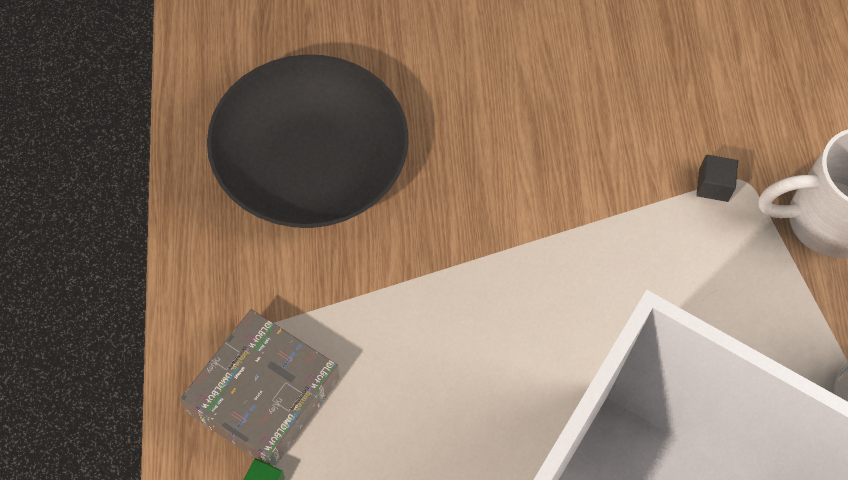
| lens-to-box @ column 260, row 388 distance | 0.842m |
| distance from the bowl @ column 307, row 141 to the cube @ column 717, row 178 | 0.321m |
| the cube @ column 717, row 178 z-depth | 0.933m |
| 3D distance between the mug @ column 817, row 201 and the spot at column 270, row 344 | 0.414m |
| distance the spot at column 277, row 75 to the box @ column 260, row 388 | 0.263m |
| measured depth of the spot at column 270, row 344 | 0.856m |
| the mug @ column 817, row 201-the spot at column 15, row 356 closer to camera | the mug @ column 817, row 201 |
